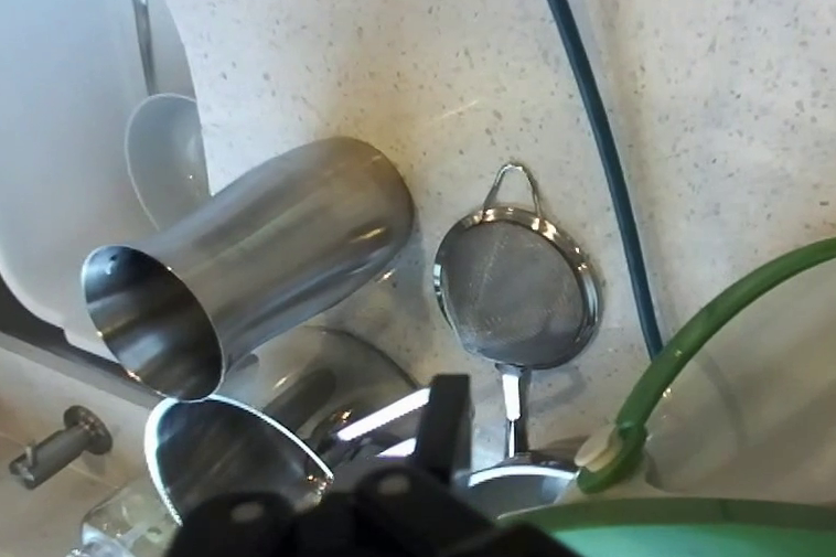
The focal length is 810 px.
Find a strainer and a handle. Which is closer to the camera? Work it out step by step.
Strainer: at (514, 276), depth ≈ 44.8 cm
Handle: at (514, 375), depth ≈ 49.7 cm
Comparison: 44.8 < 49.7
Closer: strainer
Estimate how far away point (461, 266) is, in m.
0.461
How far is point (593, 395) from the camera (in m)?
0.489
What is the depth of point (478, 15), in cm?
40.1
